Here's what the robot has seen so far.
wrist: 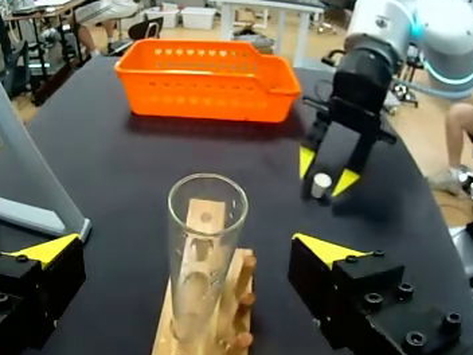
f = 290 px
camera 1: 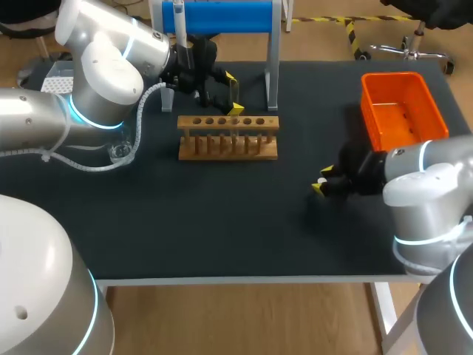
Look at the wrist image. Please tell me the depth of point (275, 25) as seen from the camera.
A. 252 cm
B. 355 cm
B. 355 cm
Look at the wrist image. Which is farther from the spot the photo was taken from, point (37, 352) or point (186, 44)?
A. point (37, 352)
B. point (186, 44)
B. point (186, 44)
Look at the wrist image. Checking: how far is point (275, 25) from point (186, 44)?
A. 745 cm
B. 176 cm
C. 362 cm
C. 362 cm
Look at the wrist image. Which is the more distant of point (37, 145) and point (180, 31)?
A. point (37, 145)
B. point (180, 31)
B. point (180, 31)
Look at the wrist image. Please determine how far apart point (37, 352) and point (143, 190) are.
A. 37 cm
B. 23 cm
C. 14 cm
B. 23 cm
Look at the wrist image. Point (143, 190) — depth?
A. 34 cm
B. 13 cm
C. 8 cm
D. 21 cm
A. 34 cm
